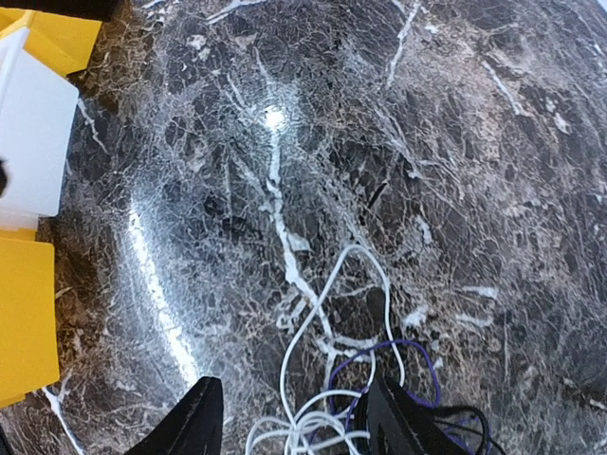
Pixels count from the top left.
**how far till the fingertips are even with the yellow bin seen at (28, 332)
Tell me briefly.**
Approximately 5 cm.

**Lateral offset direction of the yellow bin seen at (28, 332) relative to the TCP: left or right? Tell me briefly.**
Looks like left.

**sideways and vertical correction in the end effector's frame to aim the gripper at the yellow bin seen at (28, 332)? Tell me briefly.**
Go 17 cm left and 4 cm down.

